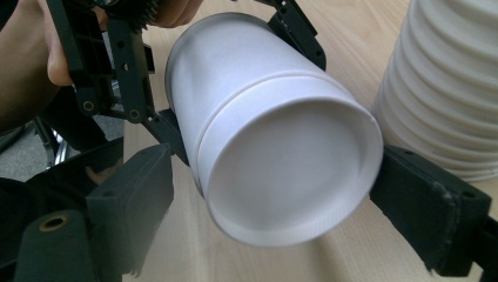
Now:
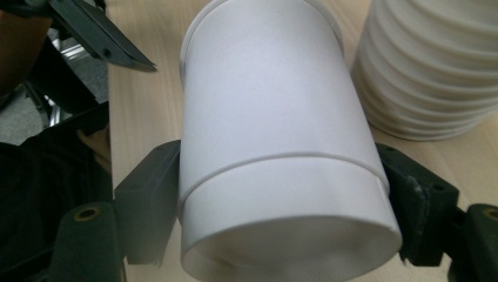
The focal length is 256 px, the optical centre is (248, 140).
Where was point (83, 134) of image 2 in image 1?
[92, 171]
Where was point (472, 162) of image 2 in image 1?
out of view
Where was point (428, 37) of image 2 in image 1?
[469, 73]
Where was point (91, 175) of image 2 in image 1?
hidden
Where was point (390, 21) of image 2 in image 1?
[422, 60]
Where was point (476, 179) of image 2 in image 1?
out of view
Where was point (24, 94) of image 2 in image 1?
[33, 131]
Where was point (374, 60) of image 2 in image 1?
[402, 98]
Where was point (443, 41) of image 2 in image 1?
[487, 78]
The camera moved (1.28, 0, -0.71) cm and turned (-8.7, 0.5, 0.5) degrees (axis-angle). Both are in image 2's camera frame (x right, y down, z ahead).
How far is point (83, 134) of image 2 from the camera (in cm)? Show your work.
Match in image 1: (92, 171)
Lens distortion: small
With the camera's turn undone = (92, 171) rotated by (8.7, -0.5, -0.5) degrees = (90, 133)
Shift in x = 90 - 83 = 7 px, too small to triangulate
Depth by eye ~ 33.5 cm
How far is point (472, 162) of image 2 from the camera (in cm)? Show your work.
Match in image 1: out of view, so can't triangulate
Depth by eye ~ 15.9 cm
